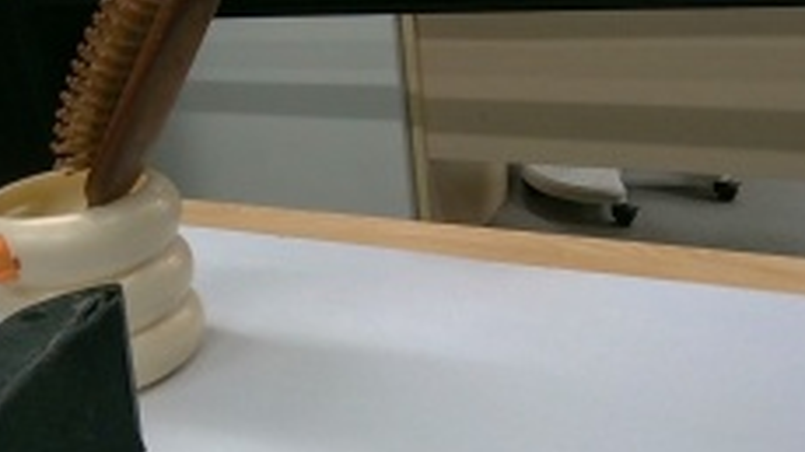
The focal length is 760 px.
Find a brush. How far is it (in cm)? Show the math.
Location: (152, 22)
Endpoints: (82, 46), (179, 88)
Span in the image = √((179 - 82)² + (88 - 46)²) = 106 px
True span ≈ 4.5 cm
Distance from the camera = focal length × true span / span in the image = 760 × 4.5 / 106 = 32.3 cm
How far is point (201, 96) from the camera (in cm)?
176.9
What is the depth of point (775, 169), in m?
1.399
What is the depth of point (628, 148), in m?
1.496
